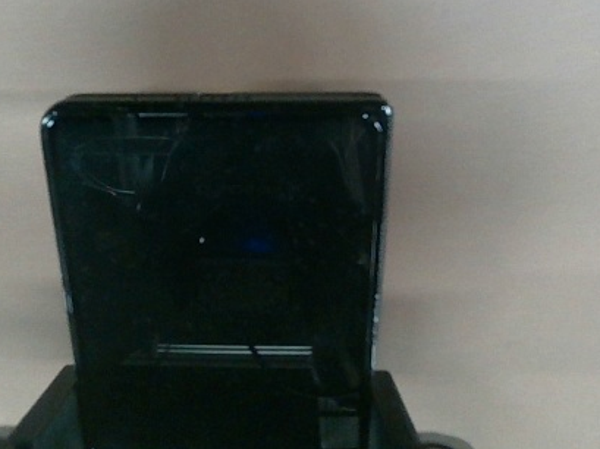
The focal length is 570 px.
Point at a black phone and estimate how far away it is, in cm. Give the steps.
Pixel: (217, 217)
Endpoints: (69, 314), (376, 314)
Span in the image = 376 − 69 = 307 px
Real span ≈ 7.0 cm
Distance = focal length × real span ÷ span in the image = 570 × 7.0 ÷ 307 = 13.0 cm
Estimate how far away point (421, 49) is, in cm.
14.9
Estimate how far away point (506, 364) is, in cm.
18.1
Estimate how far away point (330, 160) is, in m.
0.116
